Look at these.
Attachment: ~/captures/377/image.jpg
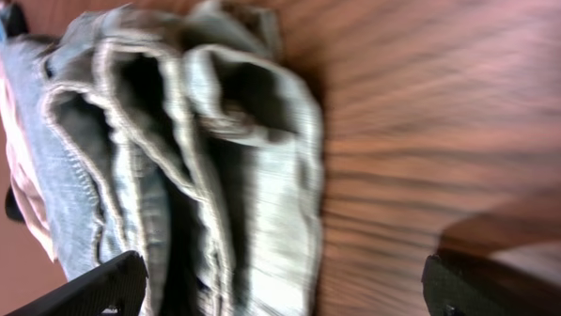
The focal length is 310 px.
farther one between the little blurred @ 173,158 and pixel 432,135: The little blurred @ 173,158
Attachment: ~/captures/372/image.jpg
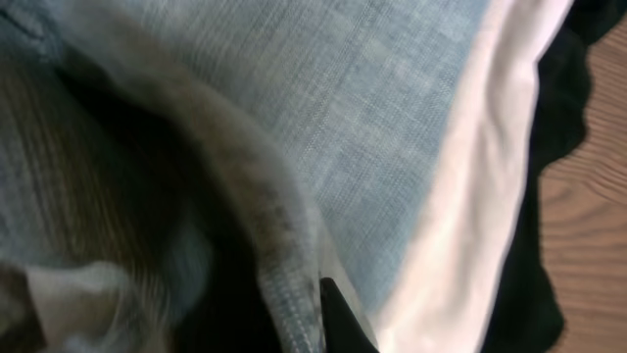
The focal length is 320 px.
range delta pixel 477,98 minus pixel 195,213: 4 centimeters
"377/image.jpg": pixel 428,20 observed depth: 8 centimeters
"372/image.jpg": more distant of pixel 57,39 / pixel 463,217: Pixel 463,217
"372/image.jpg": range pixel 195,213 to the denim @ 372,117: 7 centimeters
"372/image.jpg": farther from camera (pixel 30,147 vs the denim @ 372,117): The denim @ 372,117
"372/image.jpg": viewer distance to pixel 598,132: 20 centimeters
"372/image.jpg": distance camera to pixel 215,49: 10 centimeters
